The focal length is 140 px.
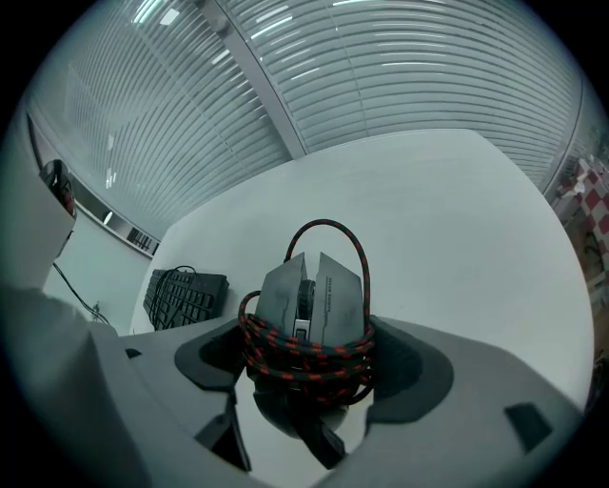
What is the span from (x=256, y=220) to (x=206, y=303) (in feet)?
0.514

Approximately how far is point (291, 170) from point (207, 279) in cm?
26.8

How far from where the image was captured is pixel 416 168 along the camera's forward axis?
0.174 metres

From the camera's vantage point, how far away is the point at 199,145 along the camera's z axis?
0.312m

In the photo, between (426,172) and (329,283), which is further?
(426,172)

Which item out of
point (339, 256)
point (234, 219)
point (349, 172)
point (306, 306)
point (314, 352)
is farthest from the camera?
point (234, 219)

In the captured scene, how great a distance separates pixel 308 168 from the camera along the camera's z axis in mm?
274

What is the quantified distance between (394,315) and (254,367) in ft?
0.378

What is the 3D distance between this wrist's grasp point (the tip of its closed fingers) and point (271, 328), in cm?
3.2

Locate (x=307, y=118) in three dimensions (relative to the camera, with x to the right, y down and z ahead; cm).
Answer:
(0.5, -28.3, 26.5)

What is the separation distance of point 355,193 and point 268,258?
0.154m

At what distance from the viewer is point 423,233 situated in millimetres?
130

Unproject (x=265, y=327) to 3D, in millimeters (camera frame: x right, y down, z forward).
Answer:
(-24, 50, 78)

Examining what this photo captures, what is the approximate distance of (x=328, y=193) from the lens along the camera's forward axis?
0.702ft

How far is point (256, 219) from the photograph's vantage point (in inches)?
9.90

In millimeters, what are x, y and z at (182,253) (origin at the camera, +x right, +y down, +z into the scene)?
(-353, 26, 337)

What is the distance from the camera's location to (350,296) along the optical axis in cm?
9.1

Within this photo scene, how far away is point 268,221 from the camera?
0.234 m

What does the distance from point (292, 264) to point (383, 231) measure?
11.1 cm

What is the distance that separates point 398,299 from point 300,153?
0.349 metres

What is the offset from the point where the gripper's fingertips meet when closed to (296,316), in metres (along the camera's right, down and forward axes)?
(0.001, -0.007, -0.022)

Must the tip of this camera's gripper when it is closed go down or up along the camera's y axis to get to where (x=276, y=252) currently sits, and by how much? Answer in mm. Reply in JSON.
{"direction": "up", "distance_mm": 42}

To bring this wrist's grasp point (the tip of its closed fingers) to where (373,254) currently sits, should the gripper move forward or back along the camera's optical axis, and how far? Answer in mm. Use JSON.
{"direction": "forward", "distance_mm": 36}

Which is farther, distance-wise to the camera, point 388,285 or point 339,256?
point 339,256

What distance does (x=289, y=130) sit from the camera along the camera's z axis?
27.2cm

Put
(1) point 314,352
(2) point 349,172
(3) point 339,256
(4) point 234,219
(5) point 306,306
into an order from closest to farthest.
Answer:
(1) point 314,352, (5) point 306,306, (3) point 339,256, (2) point 349,172, (4) point 234,219

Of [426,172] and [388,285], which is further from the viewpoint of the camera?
[426,172]
